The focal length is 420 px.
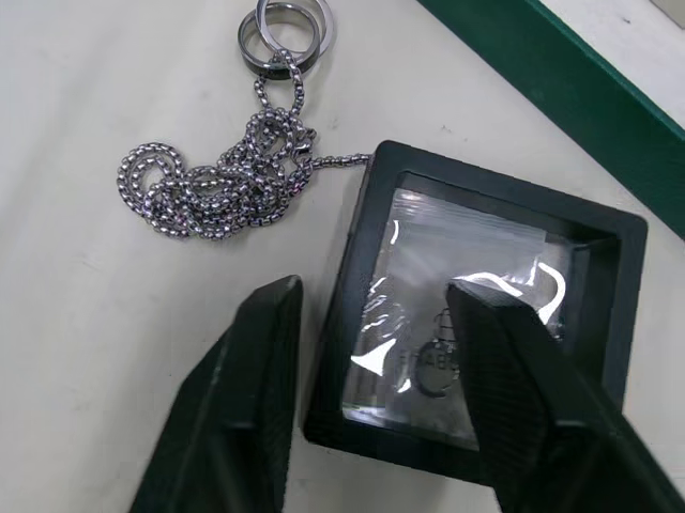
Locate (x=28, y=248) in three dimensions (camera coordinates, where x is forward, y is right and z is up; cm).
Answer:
(10.1, -7.7, 0.1)

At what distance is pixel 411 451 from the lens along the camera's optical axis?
8.9cm

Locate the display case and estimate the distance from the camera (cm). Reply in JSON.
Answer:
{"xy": [423, 289], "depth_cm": 10.4}

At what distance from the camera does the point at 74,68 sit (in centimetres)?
10.9

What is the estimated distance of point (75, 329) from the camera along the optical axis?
99 millimetres

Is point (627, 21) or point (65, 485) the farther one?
point (627, 21)

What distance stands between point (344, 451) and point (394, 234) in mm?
50

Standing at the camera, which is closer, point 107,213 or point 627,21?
point 107,213

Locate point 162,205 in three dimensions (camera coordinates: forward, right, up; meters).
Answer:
(0.104, -0.045, 0.012)

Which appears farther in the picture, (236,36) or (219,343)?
(236,36)

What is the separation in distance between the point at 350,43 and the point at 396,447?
0.106m

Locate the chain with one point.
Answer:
(219, 182)

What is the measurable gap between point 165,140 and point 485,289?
89mm

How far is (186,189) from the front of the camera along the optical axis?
104 mm

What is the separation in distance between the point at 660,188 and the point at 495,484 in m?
0.093

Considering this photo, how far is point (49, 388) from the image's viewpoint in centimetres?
9.6

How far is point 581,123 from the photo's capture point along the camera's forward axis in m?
0.115

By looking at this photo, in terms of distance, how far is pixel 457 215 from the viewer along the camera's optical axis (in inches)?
4.14

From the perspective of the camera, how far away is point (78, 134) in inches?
4.23
